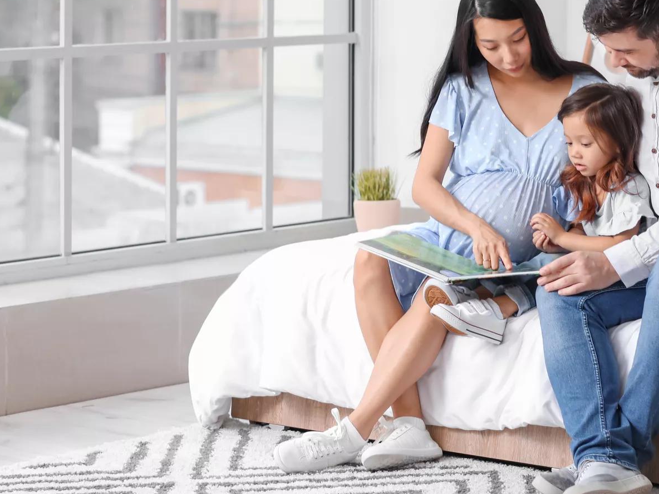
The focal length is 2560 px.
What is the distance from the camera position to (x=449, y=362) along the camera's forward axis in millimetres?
5433

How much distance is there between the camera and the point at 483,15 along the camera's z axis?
537 centimetres

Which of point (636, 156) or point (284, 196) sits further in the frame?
point (284, 196)

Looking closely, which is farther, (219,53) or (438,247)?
(219,53)

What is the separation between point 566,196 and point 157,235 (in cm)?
271

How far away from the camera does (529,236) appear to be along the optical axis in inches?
214

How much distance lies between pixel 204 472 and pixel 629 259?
1.08 meters

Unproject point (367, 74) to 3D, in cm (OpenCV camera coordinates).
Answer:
(13, -60, 892)

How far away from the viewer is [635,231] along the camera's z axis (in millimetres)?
5188

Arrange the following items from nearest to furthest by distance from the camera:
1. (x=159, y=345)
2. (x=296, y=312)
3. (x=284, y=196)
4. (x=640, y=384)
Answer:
(x=640, y=384) → (x=296, y=312) → (x=159, y=345) → (x=284, y=196)

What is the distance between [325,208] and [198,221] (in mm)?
850

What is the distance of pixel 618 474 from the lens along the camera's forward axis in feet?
15.4

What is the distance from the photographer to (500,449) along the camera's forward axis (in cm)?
546

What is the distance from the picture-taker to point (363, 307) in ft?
18.4

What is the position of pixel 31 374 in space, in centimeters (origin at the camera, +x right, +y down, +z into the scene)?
(-78, 33, 675)

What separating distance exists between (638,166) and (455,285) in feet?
1.48

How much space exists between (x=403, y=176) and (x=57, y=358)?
2295mm

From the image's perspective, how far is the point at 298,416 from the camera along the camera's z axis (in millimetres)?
6095

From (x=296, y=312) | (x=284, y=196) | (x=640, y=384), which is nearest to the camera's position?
(x=640, y=384)

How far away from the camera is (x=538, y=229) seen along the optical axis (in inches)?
211

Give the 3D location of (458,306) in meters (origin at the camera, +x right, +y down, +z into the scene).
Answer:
(0.26, 0.12, 5.20)

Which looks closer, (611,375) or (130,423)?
(611,375)

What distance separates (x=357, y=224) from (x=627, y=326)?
3.20 metres
